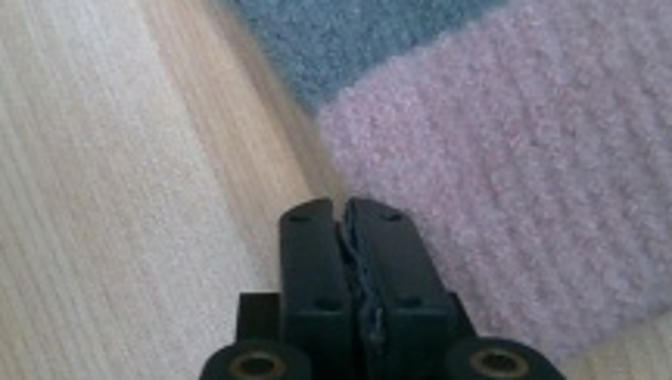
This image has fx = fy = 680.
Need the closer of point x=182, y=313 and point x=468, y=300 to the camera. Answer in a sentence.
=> From the camera's viewpoint, the closer of point x=182, y=313 and point x=468, y=300 is point x=468, y=300.
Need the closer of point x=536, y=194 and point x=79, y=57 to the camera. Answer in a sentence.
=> From the camera's viewpoint, the closer of point x=536, y=194 and point x=79, y=57 is point x=536, y=194.
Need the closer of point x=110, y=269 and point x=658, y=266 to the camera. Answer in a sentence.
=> From the camera's viewpoint, the closer of point x=110, y=269 and point x=658, y=266 is point x=658, y=266.
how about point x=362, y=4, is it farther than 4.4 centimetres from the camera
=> Yes.
